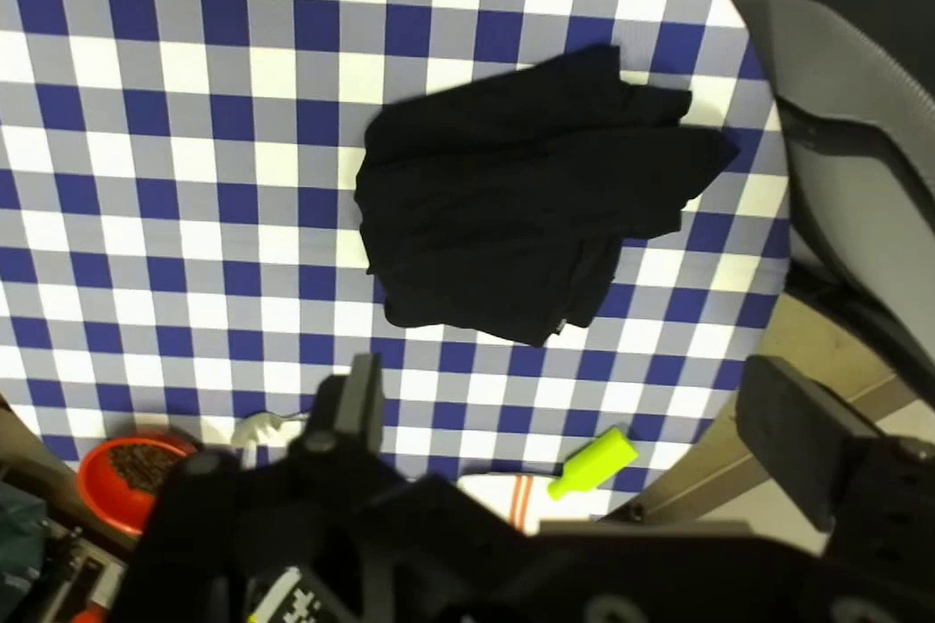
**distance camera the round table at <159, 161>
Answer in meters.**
about 0.662 meters

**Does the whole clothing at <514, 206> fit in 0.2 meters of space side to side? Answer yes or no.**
no

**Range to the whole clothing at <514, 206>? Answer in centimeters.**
about 64.8 centimeters

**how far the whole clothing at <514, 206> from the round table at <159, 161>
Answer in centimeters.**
about 36.2 centimeters

